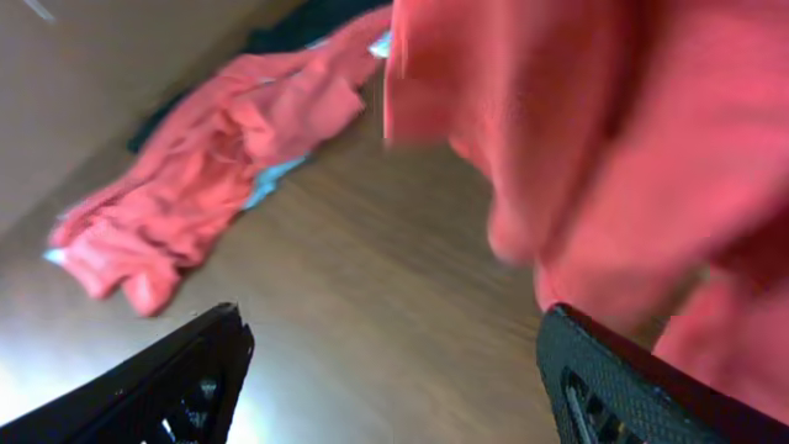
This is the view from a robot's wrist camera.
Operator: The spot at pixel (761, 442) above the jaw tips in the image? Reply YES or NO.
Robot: NO.
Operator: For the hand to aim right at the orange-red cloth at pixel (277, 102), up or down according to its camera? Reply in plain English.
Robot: In my own camera frame, to point at the orange-red cloth at pixel (277, 102) I have to go up.
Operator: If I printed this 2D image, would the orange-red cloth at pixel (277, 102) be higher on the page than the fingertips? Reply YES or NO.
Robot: YES.
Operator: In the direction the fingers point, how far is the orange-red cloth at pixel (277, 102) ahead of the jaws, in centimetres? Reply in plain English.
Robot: The approach depth from the fingertips to the orange-red cloth at pixel (277, 102) is about 33.2 cm.
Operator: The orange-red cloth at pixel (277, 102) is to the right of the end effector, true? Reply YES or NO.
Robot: NO
